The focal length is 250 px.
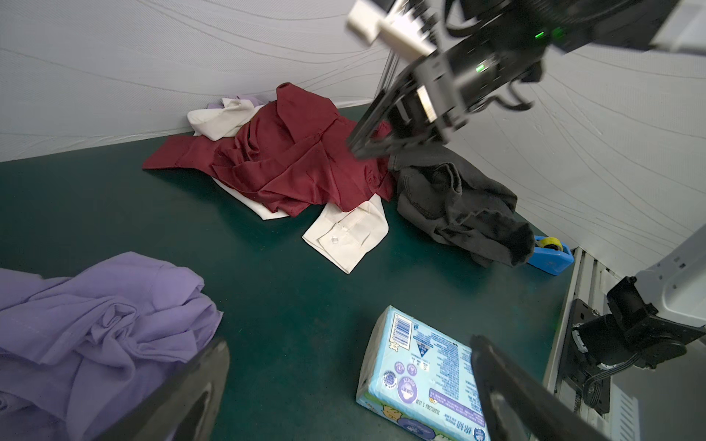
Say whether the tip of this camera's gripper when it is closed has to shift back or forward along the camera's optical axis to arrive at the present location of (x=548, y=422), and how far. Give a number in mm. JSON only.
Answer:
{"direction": "back", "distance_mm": 34}

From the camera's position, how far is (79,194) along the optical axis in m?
0.341

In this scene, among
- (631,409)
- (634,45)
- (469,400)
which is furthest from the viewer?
(631,409)

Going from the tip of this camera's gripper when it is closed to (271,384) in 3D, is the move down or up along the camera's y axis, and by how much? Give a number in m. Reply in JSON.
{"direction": "down", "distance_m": 0.128}

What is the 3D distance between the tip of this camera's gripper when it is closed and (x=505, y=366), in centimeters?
5.3

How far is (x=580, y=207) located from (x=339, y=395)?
730 millimetres

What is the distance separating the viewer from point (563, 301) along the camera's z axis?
1.705 feet

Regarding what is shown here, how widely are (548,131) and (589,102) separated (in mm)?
87

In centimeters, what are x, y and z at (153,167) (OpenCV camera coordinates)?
(-32.2, -7.2, 40.5)

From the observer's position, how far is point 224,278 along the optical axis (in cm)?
33.3

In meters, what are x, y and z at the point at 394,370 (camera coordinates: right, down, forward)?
(0.049, 0.159, 0.269)

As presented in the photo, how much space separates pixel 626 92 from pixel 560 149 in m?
0.144

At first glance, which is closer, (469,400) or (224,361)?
(224,361)

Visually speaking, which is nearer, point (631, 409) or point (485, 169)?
point (631, 409)

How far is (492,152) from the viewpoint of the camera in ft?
2.388

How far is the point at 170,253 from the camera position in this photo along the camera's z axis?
331 millimetres

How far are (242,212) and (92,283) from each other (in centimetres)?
19.7

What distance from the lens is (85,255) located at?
0.981 feet

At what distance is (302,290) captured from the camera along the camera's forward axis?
1.168ft

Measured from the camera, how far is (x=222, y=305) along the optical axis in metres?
0.312

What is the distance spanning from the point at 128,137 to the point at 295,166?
28.8 cm

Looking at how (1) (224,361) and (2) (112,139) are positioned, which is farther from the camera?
(2) (112,139)

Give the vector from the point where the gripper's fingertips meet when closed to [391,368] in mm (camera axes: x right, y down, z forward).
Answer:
(46, 106, 176)

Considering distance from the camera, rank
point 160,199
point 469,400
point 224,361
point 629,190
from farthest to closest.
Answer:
point 629,190, point 160,199, point 469,400, point 224,361

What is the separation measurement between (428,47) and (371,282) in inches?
11.96

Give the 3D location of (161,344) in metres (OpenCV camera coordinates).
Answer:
(-0.177, 0.114, 0.232)

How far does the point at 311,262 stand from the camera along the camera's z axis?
389 mm
